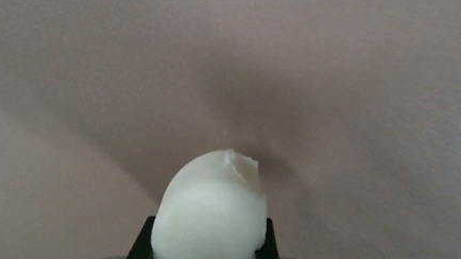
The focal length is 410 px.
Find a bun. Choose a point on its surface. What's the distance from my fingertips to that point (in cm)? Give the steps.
Where the fingertips would meet: at (207, 256), depth ~ 16.4 cm
Bun: at (208, 213), depth ~ 12.9 cm
Ahead = object depth - fingertip depth = 12.9 - 16.4 = -3.5 cm
Right of the fingertips ~ 0.2 cm
Down from the fingertips ~ -2.7 cm
Distance = sqrt(ahead**2 + right**2 + down**2) = sqrt((-3.5)**2 + 0.2**2 + (-2.7)**2) = 4.4 cm
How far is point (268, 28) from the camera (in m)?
0.17
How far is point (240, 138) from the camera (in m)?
0.18
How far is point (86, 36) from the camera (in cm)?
18.1
